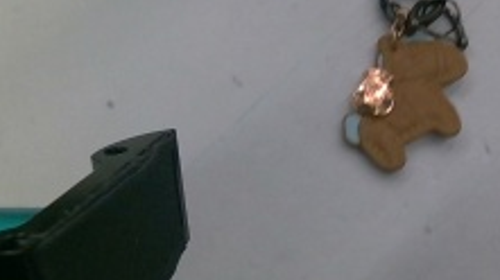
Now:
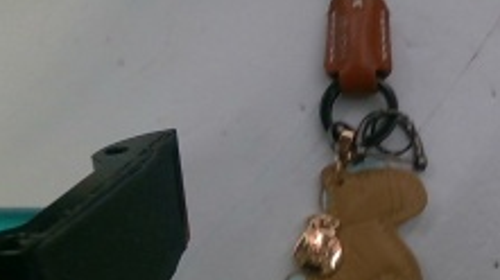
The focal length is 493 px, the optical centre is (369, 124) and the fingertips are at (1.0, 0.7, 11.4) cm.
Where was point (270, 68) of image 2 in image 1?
out of view
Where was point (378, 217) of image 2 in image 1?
[426, 78]
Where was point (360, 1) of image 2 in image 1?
out of view
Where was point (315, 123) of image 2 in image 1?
[374, 5]
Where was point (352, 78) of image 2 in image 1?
out of view
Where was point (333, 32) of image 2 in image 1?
out of view
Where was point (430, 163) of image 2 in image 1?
[470, 45]
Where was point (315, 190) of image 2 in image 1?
[372, 54]
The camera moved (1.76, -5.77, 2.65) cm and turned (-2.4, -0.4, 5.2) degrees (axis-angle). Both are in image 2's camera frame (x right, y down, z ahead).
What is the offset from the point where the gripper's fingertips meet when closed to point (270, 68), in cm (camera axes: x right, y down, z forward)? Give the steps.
Match in image 1: out of view, so can't triangulate
Estimated depth ≈ 18.6 cm
Right of the camera = (x − centre x) × depth / focal length = (270 − 369) × 18.6 / 493 = -3.7 cm
Down from the camera = (y − centre y) × depth / focal length = (68 − 124) × 18.6 / 493 = -2.1 cm
From the fingertips = (right, down, depth) − fingertips = (-3.7, -2.1, 18.6) − (1.0, 0.7, 11.4) = (-4.7, -2.8, 7.2) cm
If I closed now, would that point be between the fingertips? no
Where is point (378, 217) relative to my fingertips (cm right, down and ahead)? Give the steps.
Match in image 1: (426, 78)
Lens distortion: small
With the camera's turn undone = (426, 78) rotated by (2.4, 0.4, -5.2) degrees = (424, 52)
Shift in y = 52 − 217 = -165 px
Pixels from centre = 52 − 124 = -72 px
Depth = (focal length × move down − pixels from centre × move ahead) / shift = (493 × (-5.77) − (-72) × 2.65) / (-165) = (-2844.61 − (-190.8)) / (-165) = -2653.81 / (-165) = 16.1 cm
Right of the camera = (x − centre x) × depth / focal length = (378 − 369) × 16.1 / 493 = 0.3 cm
Down from the camera = (y − centre y) × depth / focal length = (217 − 124) × 16.1 / 493 = 3.0 cm
From the fingertips = (right, down, depth) − fingertips = (0.3, 3.0, 16.1) − (1.0, 0.7, 11.4) = (-0.7, 2.3, 4.7) cm
If I closed now, would that point be between the fingertips? no
